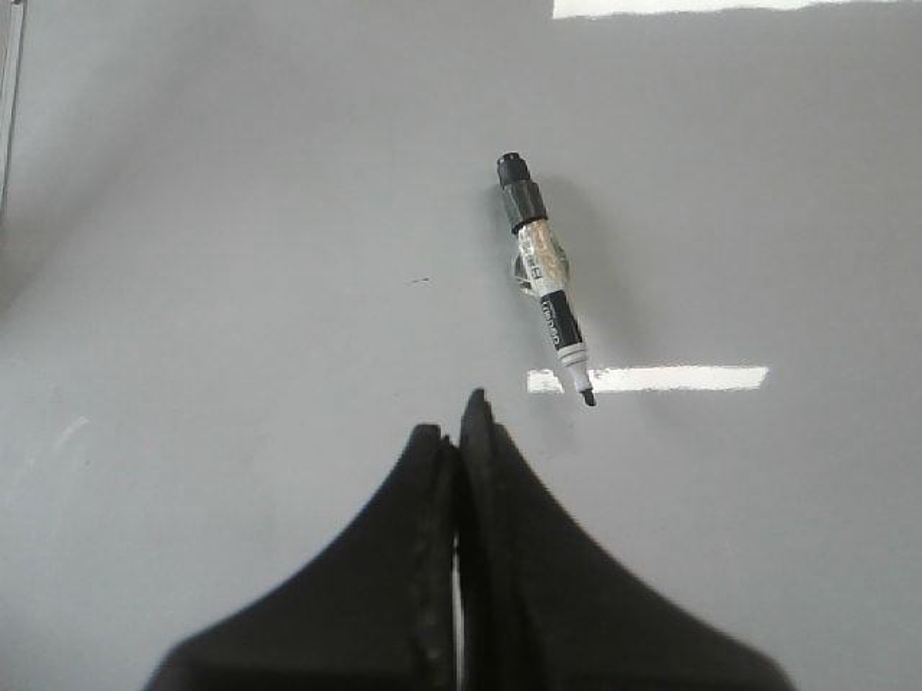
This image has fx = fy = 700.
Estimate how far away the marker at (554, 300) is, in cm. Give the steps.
Real size ≈ 12.9 cm
Endpoints: (512, 153), (581, 394)
Size in pixels = √((581 - 512)² + (394 - 153)²) = 251 px
Distance = focal length × real size / size in pixels = 700 × 12.9 / 251 = 36.0 cm
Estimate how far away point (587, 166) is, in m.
0.39
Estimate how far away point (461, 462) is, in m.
0.12
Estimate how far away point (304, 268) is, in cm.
38.4
